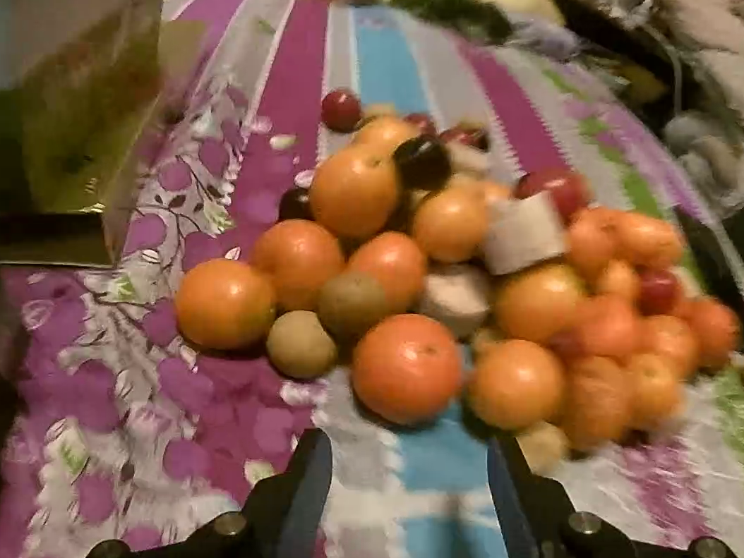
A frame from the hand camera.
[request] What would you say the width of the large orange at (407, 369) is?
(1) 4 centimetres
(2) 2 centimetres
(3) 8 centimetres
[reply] 1
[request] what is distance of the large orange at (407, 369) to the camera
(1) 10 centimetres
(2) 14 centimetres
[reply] 2
